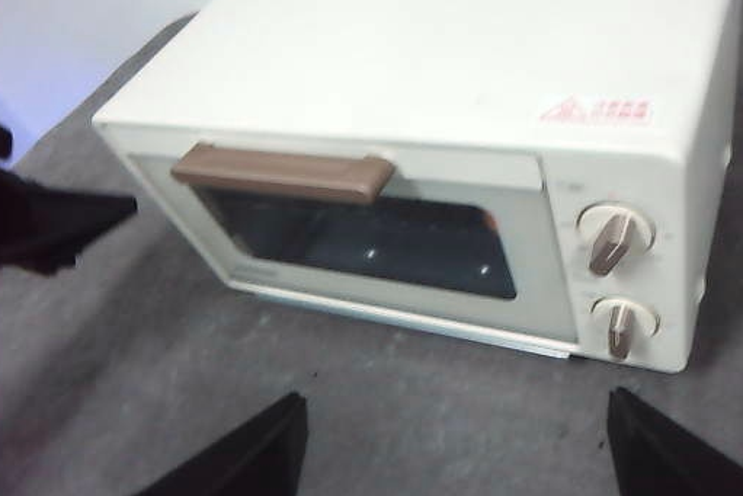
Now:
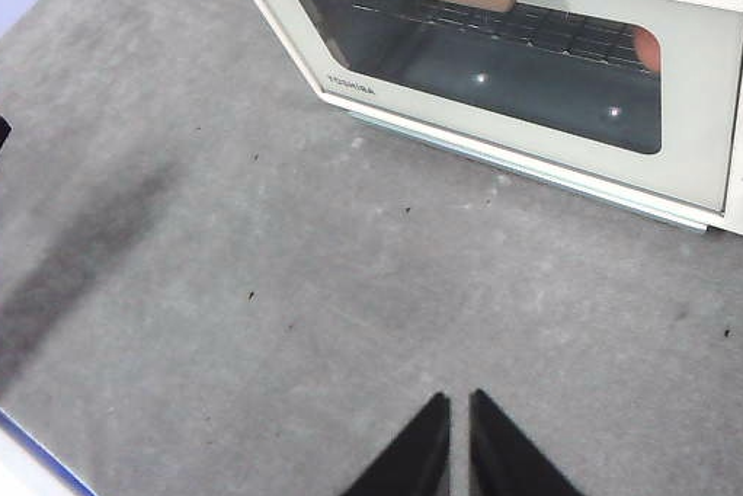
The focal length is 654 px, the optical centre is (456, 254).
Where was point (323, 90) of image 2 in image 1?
[231, 279]
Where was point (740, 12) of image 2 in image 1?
[540, 190]
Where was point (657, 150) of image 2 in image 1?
[515, 296]
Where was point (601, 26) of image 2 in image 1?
[450, 207]
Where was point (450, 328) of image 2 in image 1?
[362, 479]
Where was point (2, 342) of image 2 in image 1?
out of view
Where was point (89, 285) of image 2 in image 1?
[1, 492]
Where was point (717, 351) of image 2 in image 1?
[596, 462]
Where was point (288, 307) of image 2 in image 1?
hidden
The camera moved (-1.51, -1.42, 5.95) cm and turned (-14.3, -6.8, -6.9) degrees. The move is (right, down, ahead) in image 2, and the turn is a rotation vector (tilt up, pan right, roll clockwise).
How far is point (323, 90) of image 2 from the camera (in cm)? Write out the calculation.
Match in image 1: (231, 279)
Lens distortion: small
Without the rotation = (231, 279) rotated by (14.3, 6.8, 6.9) degrees = (319, 93)
Disparity in x = 319 − 323 = -4 px, too small to triangulate
Depth ≈ 48.1 cm
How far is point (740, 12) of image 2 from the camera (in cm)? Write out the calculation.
Match in image 1: (540, 190)
Lens distortion: small
Without the rotation = (540, 190) rotated by (14.3, 6.8, 6.9) degrees = (646, 31)
Disparity in x = 646 − 740 = -94 px
Pixels from centre = 646 − 456 = 190 px
Depth = (focal length × move right − pixels from centre × move ahead) / disparity = (654 × (-1.51) − 190 × 5.95) / (-94) = (-987.54 − 1130.5) / (-94) = -2118.04 / (-94) = 22.5 cm
